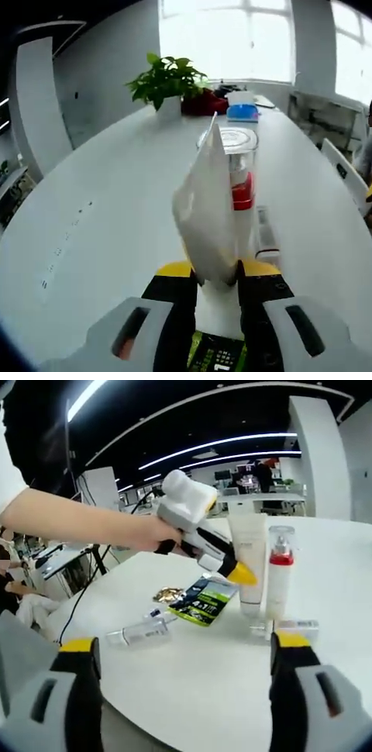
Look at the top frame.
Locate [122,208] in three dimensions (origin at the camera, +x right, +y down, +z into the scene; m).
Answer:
(-0.133, 0.044, 0.319)

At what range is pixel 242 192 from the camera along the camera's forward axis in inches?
4.24

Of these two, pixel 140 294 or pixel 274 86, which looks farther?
pixel 274 86

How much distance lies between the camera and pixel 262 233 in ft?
0.610

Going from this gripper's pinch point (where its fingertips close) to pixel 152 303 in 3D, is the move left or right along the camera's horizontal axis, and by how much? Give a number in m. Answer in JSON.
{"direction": "left", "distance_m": 0.034}

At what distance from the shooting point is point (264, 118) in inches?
25.41

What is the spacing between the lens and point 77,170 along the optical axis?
1.791 ft

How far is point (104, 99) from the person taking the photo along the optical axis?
2.082m

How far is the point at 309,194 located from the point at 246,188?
0.801ft

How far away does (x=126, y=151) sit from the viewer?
0.564m

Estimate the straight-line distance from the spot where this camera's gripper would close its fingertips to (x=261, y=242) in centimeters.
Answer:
9.4

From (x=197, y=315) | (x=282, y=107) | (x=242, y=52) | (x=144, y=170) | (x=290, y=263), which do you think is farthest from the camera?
(x=282, y=107)

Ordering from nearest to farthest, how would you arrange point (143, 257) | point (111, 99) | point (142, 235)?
1. point (143, 257)
2. point (142, 235)
3. point (111, 99)

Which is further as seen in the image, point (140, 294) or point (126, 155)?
point (126, 155)

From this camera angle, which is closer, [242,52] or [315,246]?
[315,246]

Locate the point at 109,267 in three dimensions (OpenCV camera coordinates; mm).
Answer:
(-125, 123, 215)

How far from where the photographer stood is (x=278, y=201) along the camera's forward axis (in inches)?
10.13

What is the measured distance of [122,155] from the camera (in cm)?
54.2

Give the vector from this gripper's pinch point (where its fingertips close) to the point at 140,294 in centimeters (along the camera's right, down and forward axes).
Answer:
(-8.4, 8.6, 5.5)

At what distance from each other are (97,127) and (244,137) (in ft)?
9.771

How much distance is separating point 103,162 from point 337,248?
0.671 metres

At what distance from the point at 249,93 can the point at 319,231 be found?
60.6 cm

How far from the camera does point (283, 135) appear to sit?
1.570 ft

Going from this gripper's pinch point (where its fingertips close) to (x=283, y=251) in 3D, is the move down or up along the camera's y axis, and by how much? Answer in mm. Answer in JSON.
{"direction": "down", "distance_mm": 38}

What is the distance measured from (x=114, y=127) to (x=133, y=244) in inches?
36.82

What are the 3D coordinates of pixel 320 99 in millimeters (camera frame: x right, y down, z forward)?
(1478, -1040, 1197)

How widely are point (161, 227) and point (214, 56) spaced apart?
2096 millimetres
